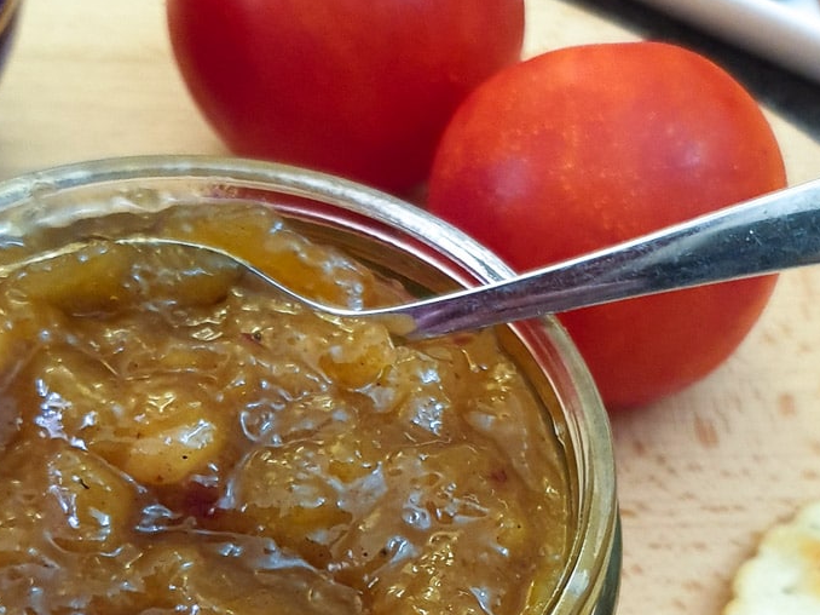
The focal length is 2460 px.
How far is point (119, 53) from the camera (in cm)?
32.5
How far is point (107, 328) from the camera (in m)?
0.249
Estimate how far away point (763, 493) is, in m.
0.291
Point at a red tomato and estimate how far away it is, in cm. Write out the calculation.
Pixel: (613, 190)
Opposite edges: (527, 61), (721, 360)
Apparent size = √((721 − 527)² + (360 − 61)²) = 356 px
True size ≈ 4.0 cm
Distance = focal length × true size ÷ apparent size = 2460 × 4.0 ÷ 356 = 27.6 cm
